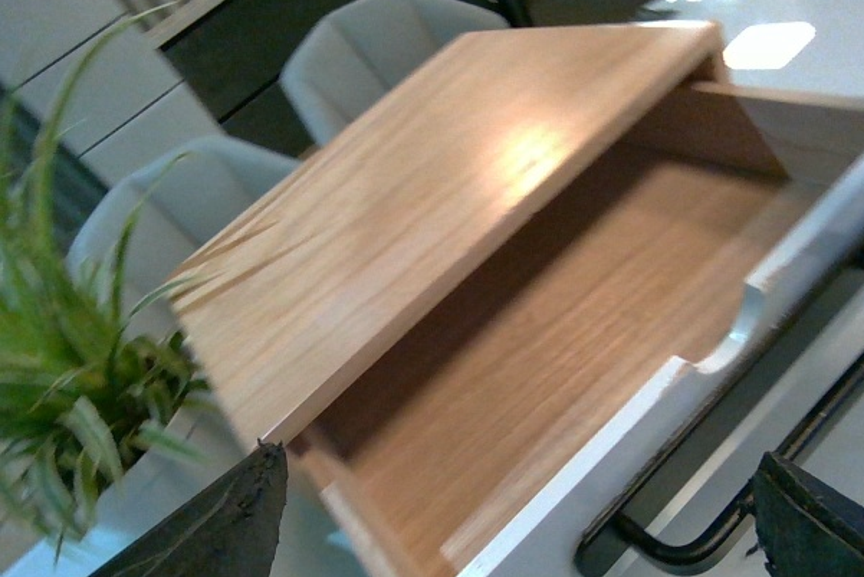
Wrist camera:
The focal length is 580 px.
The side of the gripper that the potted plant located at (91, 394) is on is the left.
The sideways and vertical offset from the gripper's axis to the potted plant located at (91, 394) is 289 mm to the left and 180 mm down.
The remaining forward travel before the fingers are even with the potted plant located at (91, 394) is 280 mm.
